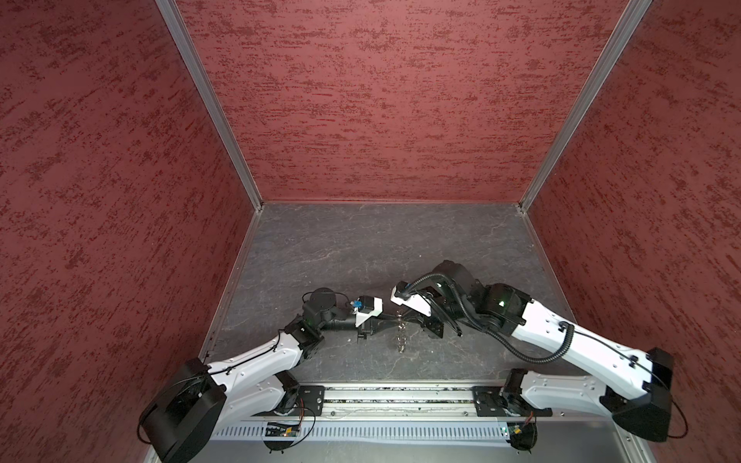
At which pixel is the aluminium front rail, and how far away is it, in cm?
(460, 399), 76.7 cm
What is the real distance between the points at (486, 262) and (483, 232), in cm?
15.3
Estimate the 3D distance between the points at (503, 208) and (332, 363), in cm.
93.3
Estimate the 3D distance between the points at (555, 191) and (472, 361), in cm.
72.3
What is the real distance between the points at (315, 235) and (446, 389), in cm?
70.5
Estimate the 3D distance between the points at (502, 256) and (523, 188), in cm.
35.5
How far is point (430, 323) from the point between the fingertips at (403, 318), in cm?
10.5
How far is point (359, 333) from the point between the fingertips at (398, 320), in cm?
10.8
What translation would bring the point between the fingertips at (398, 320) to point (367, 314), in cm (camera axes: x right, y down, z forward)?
-7.2, -4.0, -8.1
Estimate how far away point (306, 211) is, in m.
1.208
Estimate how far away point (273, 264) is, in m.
1.035
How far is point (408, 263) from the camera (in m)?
1.043
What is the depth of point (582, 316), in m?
0.932
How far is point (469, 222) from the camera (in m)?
1.180
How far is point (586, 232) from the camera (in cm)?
92.3
